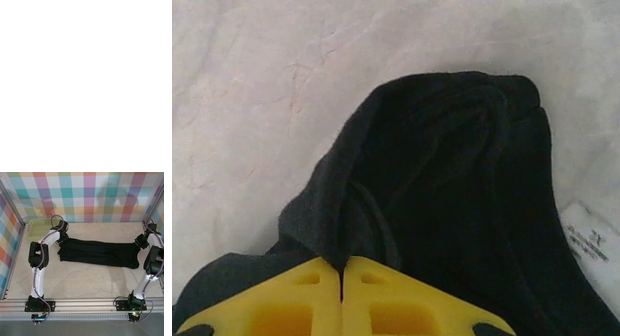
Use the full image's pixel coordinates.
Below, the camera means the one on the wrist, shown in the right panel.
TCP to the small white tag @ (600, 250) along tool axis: 4.8 centimetres
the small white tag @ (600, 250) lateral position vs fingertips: right by 9.6 centimetres
